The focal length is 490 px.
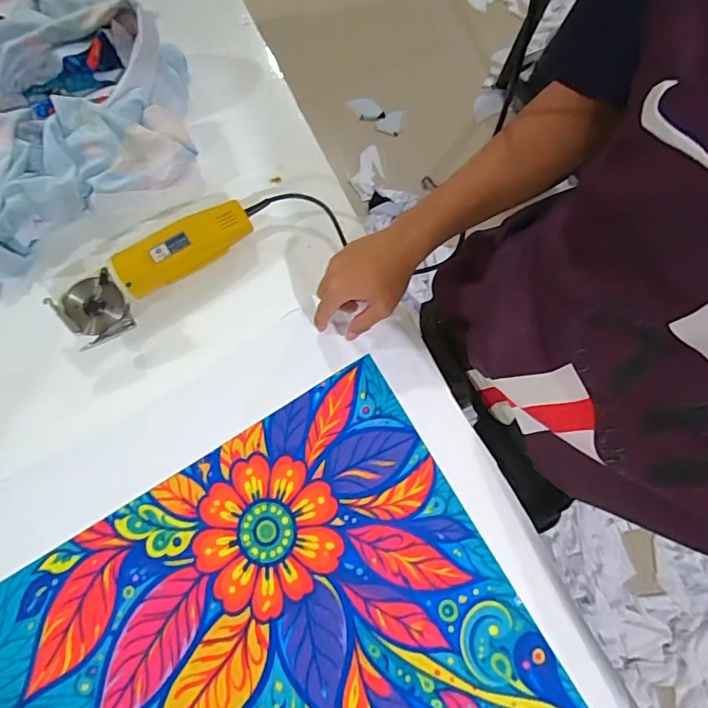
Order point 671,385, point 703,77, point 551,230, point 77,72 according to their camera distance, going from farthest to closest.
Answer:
point 77,72
point 551,230
point 671,385
point 703,77

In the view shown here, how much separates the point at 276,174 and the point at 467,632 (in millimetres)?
575

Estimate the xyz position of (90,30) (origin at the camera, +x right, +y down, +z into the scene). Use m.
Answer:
(-0.343, -0.420, 0.562)

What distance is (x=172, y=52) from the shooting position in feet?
2.070

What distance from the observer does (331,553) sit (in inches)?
22.24

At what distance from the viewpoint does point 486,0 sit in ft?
5.080

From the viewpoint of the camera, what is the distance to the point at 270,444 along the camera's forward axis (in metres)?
0.579

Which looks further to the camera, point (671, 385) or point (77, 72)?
point (77, 72)

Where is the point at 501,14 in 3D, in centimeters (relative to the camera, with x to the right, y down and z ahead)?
(53.3, -122.7, 160.7)

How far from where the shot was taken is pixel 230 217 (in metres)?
0.568

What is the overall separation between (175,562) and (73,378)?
0.787ft

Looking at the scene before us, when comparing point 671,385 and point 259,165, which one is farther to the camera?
point 259,165

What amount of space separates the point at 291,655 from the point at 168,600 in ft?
0.456

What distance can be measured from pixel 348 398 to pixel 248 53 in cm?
52.4

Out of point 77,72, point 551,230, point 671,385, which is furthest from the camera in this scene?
point 77,72

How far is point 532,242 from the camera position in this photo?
1.486ft

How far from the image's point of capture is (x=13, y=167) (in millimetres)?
549

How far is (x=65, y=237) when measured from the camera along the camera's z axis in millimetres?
613

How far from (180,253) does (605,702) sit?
25.49 inches

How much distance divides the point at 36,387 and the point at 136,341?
129mm

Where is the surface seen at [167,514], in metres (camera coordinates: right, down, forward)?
(-0.207, 0.171, 0.567)

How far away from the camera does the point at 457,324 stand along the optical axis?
1.898 ft

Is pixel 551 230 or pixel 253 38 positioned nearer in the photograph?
pixel 551 230
